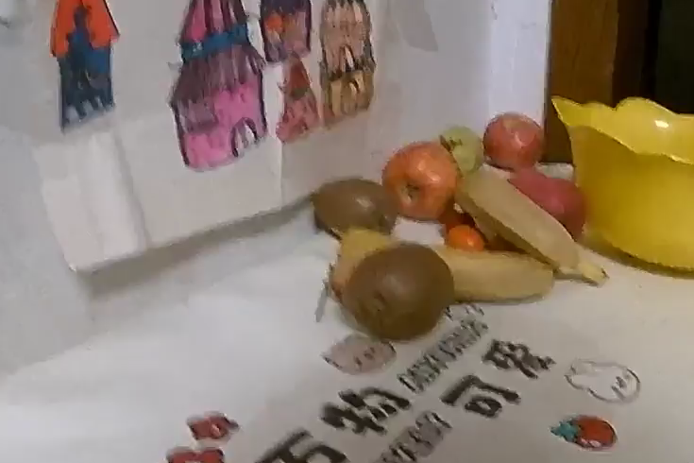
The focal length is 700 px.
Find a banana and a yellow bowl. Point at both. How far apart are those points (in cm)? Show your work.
Banana: at (505, 214), depth ≈ 45.5 cm
Yellow bowl: at (689, 193), depth ≈ 43.3 cm
Difference across the image ≈ 13.2 cm
Depth difference = 45.5 − 43.3 = 2.2 cm
Distance = √(difference across the image² + depth difference²) = √(13.2² + 2.2²) = 13.4 cm
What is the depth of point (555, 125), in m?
0.763
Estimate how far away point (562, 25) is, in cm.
71.0
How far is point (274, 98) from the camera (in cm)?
45.6
